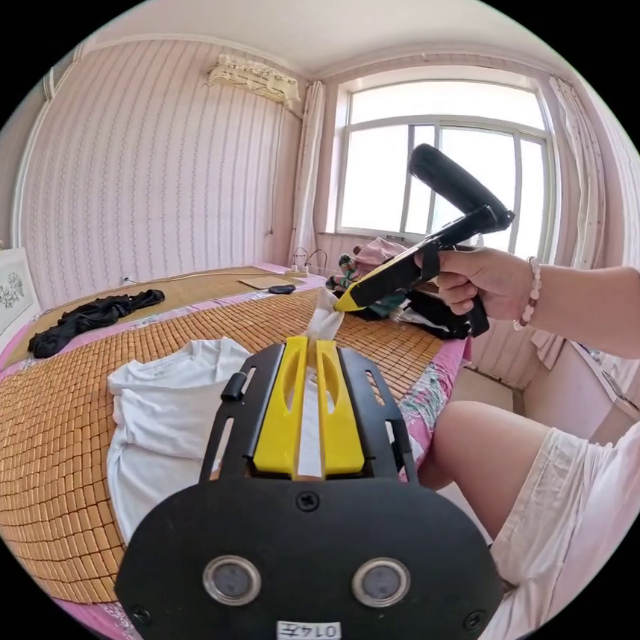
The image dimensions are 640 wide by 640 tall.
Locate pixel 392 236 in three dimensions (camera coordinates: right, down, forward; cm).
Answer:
(81.4, -93.9, 219.1)

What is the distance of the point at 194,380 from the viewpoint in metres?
0.54

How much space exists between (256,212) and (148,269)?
4.679 feet

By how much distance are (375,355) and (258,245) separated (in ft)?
7.63

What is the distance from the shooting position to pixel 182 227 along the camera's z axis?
1.81 m

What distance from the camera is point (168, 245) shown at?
69.80 inches

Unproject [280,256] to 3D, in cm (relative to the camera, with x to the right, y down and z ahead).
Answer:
(-54.7, -89.3, 286.8)

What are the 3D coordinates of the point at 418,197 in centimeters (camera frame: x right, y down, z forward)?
(107.0, -135.5, 195.0)

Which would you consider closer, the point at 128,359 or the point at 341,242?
the point at 128,359

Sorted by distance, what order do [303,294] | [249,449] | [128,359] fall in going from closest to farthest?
[249,449] → [128,359] → [303,294]

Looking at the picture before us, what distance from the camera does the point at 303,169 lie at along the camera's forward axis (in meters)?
2.36

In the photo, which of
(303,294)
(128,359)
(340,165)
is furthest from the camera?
(340,165)

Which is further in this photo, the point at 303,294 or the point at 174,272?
the point at 174,272

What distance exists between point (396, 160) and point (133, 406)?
295.2 centimetres

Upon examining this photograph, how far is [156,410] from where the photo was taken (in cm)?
40.0

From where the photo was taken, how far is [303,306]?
122.4 centimetres

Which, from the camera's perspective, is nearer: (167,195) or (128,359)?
(128,359)

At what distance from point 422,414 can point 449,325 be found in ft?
1.98

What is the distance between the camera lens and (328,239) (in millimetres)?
2642

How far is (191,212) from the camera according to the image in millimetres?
1830

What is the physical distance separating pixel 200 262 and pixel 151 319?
4.646ft

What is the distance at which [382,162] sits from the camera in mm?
2073

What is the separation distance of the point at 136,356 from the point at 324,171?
2.84 meters
